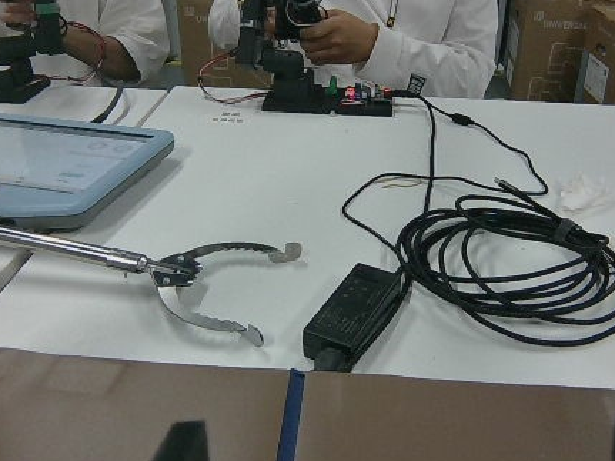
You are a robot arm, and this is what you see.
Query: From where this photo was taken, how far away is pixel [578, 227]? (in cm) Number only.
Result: 68.8
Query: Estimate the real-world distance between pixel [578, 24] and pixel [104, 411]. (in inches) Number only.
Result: 107.8
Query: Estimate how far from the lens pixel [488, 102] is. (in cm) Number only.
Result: 102.9
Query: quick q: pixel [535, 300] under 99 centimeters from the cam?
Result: yes
